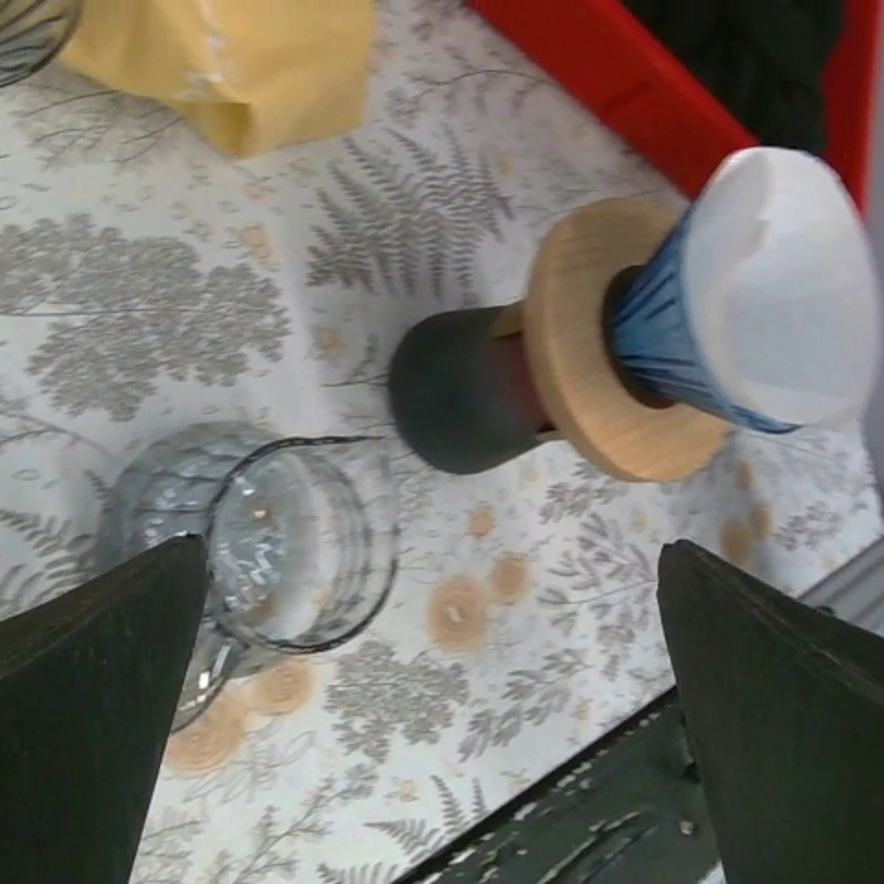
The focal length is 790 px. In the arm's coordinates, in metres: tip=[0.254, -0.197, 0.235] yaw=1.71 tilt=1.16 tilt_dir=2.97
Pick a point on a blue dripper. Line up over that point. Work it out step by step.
Blue dripper: at (643, 332)
Where the gripper would land: (119, 576)
Offset right in the picture ≈ 0.139 m
Offset up in the picture ≈ 0.091 m
Picture right, in the arm's axes = (cos(yaw), sin(yaw)) = (cos(1.71), sin(1.71)) = (-0.139, 0.990)
Picture up, in the arm's axes = (-sin(yaw), cos(yaw)) = (-0.990, -0.139)
Move = offset right × picture right + offset up × picture up = 0.139 × (-0.139, 0.990) + 0.091 × (-0.990, -0.139) = (-0.109, 0.125) m
Goal = tip + move = (0.254, -0.197) + (-0.109, 0.125) = (0.145, -0.072) m
Length of the move = √((-0.109)² + 0.125²) = 0.166 m
Lined up before moving (within 0.02 m)? 0.166 ≥ 0.02, so no
